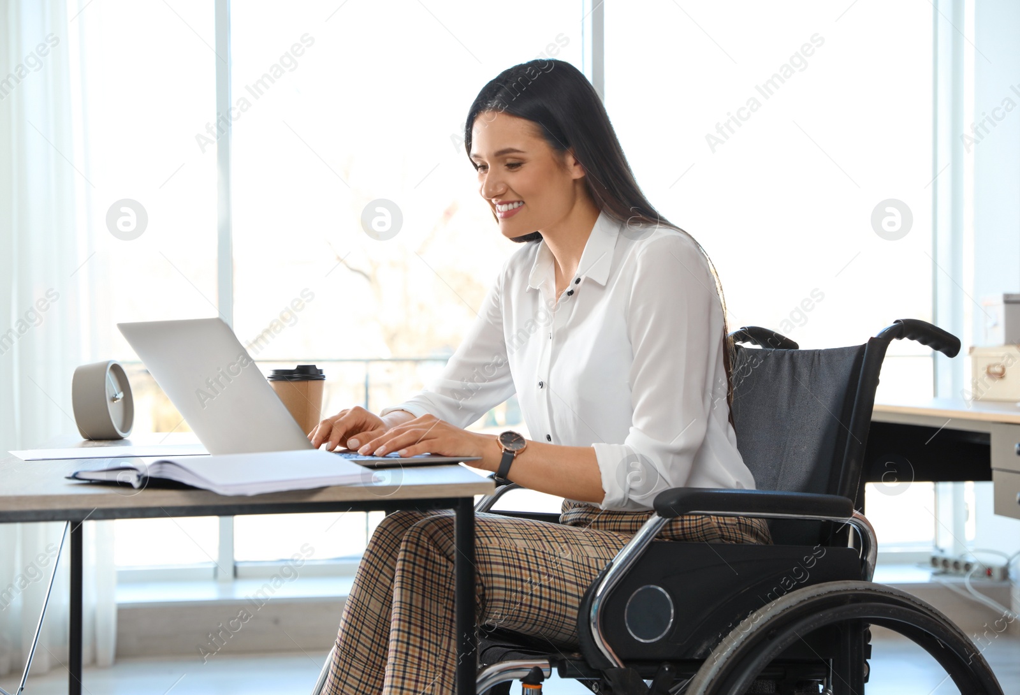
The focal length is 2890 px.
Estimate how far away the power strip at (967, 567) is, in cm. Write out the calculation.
Opposite edges: (930, 563), (1008, 571)
Real size ≈ 19.2 cm
Size in pixels = √((1008 - 930)² + (571 - 563)²) = 78 px
Depth = focal length × real size / size in pixels = 2890 × 19.2 / 78 = 711.4 cm
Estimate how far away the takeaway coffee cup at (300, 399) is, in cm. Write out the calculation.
Opposite edges: (304, 364), (304, 433)
Real size ≈ 10.5 cm
Size in pixels = 433 - 364 = 69 px
Depth = focal length × real size / size in pixels = 2890 × 10.5 / 69 = 439.8 cm
